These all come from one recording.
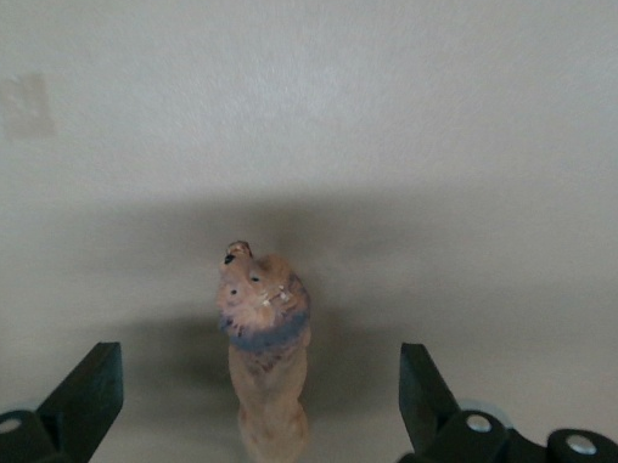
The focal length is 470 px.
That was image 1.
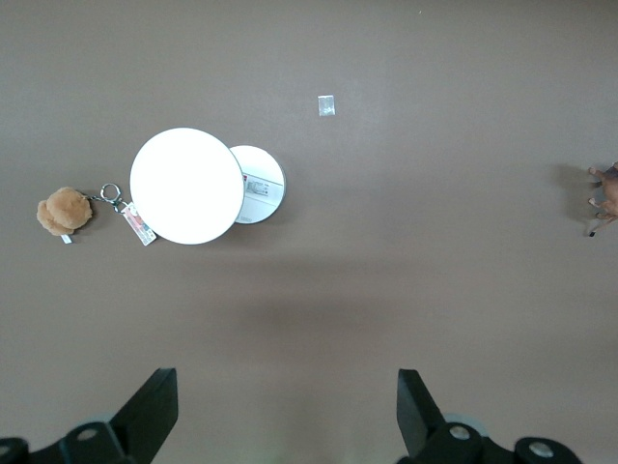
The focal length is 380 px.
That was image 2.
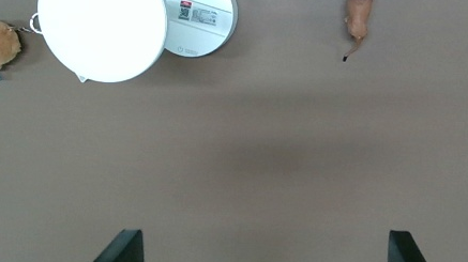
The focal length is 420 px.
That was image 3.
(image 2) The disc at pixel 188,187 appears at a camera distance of 37.3cm.
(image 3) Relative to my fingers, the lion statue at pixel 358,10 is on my right.
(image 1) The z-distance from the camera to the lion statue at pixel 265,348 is 16.1cm.
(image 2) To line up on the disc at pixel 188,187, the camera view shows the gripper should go up.
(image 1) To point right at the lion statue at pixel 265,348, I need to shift 0.1cm right and 0.4cm up.
